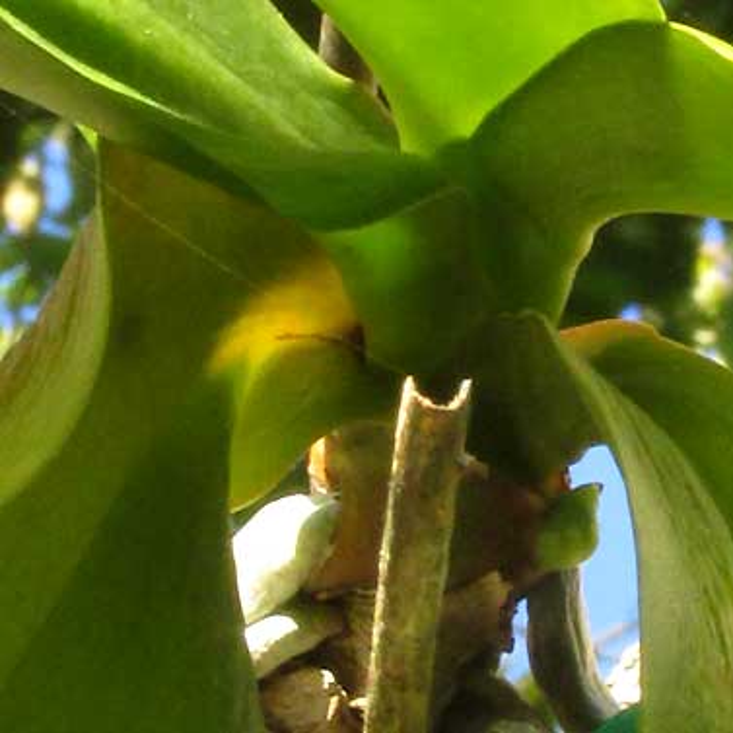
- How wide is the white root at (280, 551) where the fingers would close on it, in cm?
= 1
